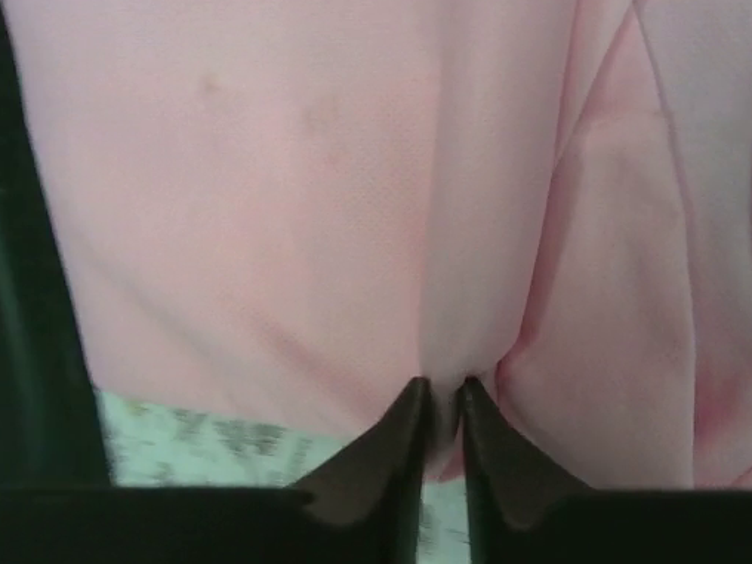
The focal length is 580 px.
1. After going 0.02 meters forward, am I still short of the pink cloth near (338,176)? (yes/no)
Yes.
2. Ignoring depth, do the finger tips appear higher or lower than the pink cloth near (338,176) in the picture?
Lower.
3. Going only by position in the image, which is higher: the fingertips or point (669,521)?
The fingertips.
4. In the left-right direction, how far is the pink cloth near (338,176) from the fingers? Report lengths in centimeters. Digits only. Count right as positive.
-3
